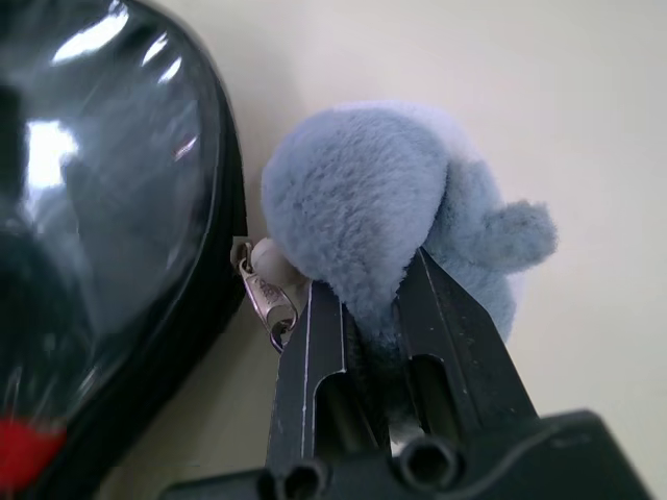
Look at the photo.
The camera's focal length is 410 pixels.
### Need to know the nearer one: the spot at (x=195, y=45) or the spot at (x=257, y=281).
the spot at (x=257, y=281)

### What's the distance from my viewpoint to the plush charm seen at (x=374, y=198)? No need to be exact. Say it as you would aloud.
three inches

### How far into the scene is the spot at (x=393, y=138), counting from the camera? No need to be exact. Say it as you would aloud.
three inches

